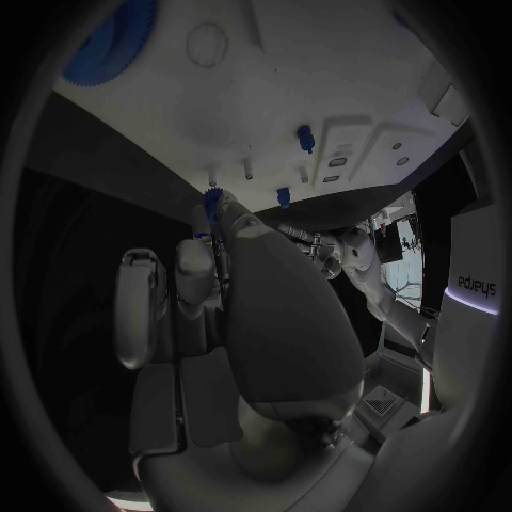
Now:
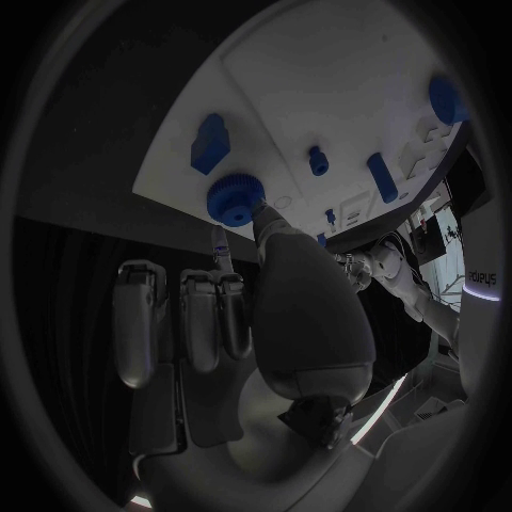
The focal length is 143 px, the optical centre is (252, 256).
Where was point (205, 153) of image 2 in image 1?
moved
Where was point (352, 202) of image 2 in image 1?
[346, 123]
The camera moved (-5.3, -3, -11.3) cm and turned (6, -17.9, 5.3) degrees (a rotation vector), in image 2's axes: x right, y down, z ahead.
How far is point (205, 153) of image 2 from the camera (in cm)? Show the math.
In image 1: it moved, so can't triangulate
Depth by eye: about 6.5 cm
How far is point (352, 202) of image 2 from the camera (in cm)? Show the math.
In image 1: (346, 123)
Lens distortion: too large to triangulate
Depth by eye: about 18.7 cm
